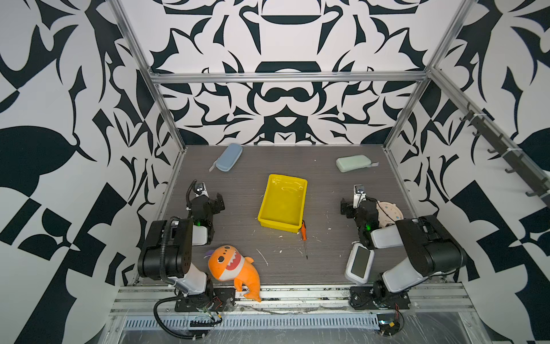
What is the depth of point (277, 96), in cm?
104.7
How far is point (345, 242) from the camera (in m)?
0.883
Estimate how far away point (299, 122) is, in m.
1.165
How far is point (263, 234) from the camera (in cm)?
90.9
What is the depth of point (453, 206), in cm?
79.9
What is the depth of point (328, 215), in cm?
96.5
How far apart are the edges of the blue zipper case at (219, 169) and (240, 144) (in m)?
0.187
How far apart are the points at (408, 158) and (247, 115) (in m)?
0.849
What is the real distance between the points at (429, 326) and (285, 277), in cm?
48.7
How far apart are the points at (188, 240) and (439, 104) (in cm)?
105.3
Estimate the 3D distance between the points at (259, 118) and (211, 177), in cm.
39.9
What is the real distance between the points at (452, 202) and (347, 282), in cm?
49.8
